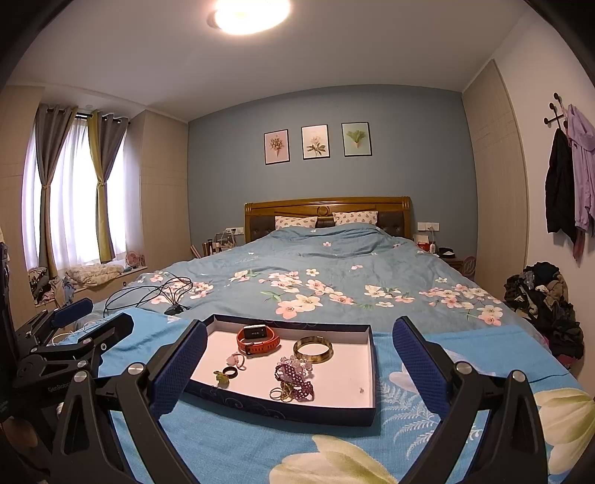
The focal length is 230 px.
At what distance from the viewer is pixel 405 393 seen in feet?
0.742

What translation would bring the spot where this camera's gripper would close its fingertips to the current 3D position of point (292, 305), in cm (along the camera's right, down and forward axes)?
(-2.1, 10.1, 53.0)

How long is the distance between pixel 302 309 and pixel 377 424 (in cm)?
45.6

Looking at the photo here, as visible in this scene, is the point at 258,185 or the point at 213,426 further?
the point at 258,185

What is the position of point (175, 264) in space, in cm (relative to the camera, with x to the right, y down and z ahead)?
(-80.6, 4.4, 134.0)

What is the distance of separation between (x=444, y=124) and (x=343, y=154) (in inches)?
49.82

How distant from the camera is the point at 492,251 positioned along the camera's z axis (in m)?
1.672

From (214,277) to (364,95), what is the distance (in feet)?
7.955

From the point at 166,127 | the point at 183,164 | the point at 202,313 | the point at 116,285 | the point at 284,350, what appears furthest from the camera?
the point at 183,164

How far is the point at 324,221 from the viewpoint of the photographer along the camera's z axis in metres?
2.259

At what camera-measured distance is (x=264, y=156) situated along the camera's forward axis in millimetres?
2452

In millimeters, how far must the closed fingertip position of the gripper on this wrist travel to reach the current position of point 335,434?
159

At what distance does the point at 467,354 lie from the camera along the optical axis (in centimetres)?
26.4

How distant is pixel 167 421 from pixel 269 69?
2593 mm

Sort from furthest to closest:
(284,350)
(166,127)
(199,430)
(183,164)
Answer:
(183,164)
(166,127)
(284,350)
(199,430)

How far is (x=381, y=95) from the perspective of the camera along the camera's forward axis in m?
1.963

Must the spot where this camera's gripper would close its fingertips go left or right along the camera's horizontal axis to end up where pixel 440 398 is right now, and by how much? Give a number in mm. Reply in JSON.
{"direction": "right", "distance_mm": 51}

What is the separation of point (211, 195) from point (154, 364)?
2994 mm

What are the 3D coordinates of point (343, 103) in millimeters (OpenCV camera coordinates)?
(495, -1725, 2102)

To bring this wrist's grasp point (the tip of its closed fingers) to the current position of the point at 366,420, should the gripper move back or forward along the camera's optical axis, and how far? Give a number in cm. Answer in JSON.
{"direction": "forward", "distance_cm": 5.5}

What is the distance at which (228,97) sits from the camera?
217.6 centimetres

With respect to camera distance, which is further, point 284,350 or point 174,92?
point 174,92

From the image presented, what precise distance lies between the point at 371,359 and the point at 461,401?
26.0 cm

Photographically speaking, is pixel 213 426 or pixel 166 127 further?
pixel 166 127

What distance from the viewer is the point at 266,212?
2.484 metres

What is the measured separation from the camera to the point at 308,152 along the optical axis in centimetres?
231.5

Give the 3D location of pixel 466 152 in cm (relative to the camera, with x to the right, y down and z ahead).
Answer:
(186.4, -117.3, 182.8)
